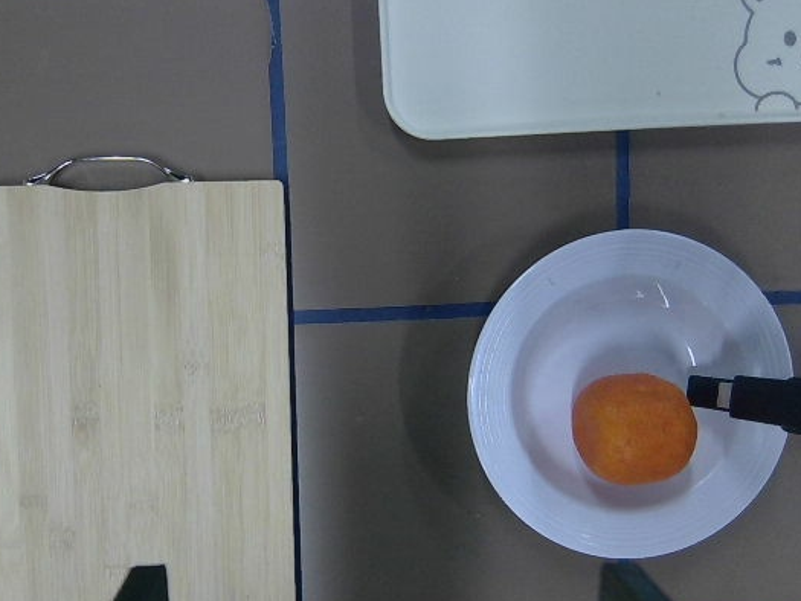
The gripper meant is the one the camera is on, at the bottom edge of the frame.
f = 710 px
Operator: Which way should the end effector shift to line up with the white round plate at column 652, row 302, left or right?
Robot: right
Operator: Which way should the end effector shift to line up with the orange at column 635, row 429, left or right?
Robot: right
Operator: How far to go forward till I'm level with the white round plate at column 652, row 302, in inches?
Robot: about 13.1 in
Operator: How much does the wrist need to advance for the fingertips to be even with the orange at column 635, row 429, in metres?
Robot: about 0.276 m
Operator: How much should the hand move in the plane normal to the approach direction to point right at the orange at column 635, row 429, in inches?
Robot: 7.2 in to the right, 1.4 in down
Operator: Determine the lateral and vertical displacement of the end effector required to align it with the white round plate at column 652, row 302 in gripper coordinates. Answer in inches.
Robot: 8.4 in to the right, 1.6 in up
